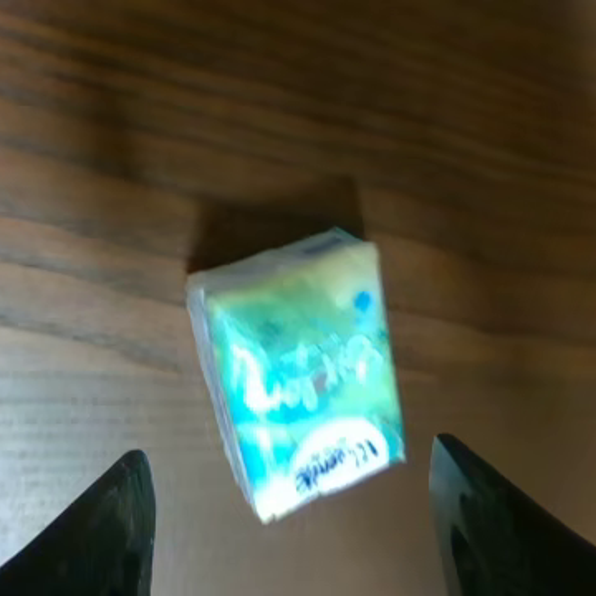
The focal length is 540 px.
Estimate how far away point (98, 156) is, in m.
0.144
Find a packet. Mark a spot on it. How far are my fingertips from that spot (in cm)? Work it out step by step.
Where the fingertips would meet: pixel (277, 492), depth ≈ 9.5 cm
Packet: pixel (288, 307), depth ≈ 14.2 cm
Forward = object depth - fingertip depth = 14.2 - 9.5 = 4.7 cm
Right of the fingertips ≈ 0.3 cm
Down from the fingertips ≈ -3.2 cm
Distance = √(forward² + right² + down²) = √(4.7² + 0.3² + (-3.2)²) = 5.7 cm
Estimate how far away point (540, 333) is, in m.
0.217
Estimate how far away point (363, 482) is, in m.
0.203
